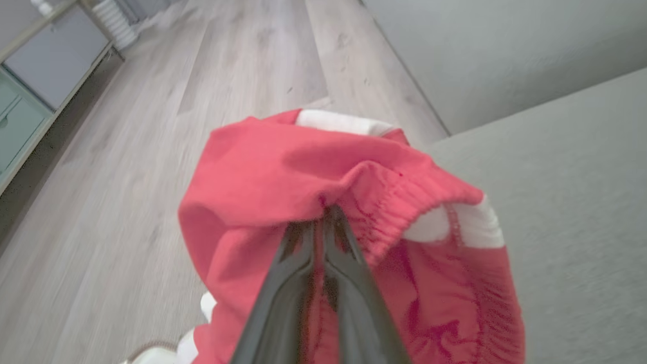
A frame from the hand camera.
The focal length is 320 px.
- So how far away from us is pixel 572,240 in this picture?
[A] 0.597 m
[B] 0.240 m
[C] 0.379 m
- [B] 0.240 m
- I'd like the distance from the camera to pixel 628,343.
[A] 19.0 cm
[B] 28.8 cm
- [A] 19.0 cm
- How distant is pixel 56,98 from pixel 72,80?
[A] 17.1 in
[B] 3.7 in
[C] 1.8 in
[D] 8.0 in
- [D] 8.0 in
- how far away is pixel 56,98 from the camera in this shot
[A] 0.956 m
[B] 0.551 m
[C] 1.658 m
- [C] 1.658 m
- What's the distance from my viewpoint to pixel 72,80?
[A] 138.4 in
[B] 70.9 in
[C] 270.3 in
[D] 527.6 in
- [B] 70.9 in
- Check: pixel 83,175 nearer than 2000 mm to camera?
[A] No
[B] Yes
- [B] Yes
